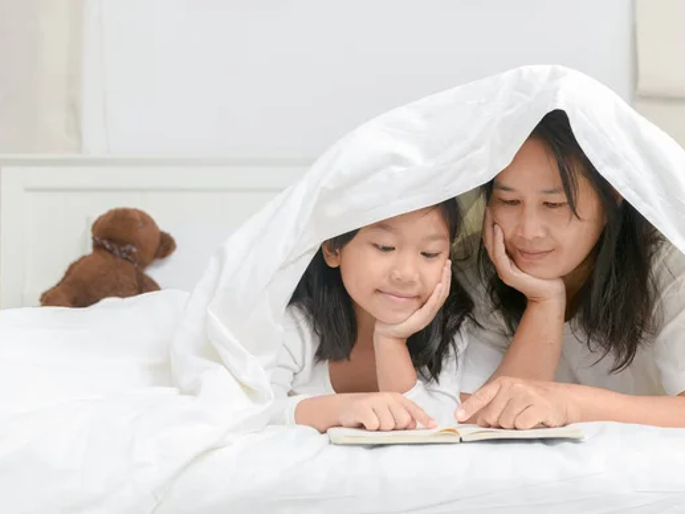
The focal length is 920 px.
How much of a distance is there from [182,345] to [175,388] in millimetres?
63

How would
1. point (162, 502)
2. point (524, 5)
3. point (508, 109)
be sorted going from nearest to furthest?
point (162, 502) → point (508, 109) → point (524, 5)

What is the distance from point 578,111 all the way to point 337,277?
49 centimetres

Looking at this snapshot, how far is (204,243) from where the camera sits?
231 cm

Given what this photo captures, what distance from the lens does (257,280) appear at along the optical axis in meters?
1.27

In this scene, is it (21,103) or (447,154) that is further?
(21,103)

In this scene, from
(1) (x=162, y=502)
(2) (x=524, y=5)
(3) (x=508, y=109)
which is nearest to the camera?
(1) (x=162, y=502)

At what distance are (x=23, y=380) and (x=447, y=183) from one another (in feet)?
2.12

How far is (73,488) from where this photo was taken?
98 cm

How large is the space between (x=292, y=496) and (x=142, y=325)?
0.82 metres

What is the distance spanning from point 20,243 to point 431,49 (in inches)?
45.6

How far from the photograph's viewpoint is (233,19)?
7.81 feet

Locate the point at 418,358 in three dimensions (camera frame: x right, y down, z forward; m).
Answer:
(0.12, 0.16, 1.47)

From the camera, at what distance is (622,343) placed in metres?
1.43

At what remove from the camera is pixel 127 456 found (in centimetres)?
101

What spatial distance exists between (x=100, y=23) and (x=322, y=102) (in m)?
0.62

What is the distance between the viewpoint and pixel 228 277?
1299 millimetres

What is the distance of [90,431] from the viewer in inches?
41.5

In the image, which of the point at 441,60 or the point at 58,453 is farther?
the point at 441,60

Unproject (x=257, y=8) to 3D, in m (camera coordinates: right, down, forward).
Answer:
(-0.22, -0.64, 2.38)

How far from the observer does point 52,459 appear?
3.29ft

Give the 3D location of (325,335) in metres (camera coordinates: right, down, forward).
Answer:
(-0.03, 0.13, 1.47)

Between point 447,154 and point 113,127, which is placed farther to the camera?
point 113,127
